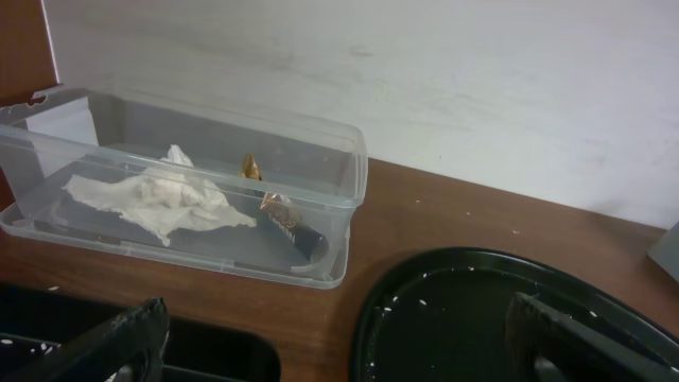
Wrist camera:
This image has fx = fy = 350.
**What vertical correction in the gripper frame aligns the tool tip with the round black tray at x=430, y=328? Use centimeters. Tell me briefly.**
Move the gripper 18.1 centimeters down.

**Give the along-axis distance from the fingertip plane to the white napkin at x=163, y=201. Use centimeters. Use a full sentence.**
Looking down the gripper's axis, the fingertips are behind the white napkin at x=163, y=201 by 20.2 centimeters.

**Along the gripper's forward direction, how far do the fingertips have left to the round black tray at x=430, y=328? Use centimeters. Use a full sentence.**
To be level with the round black tray at x=430, y=328, the gripper must still advance 16.0 centimeters.

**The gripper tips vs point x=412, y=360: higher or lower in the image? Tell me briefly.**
In the image, the gripper tips appear higher than point x=412, y=360.

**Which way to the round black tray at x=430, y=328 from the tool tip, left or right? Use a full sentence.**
Measured against the claw, the round black tray at x=430, y=328 lies right.

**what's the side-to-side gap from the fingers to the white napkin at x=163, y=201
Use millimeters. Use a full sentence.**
The left/right gap between the gripper fingers and the white napkin at x=163, y=201 measures 158 millimeters to the left.

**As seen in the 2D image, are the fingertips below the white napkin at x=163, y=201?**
Yes.

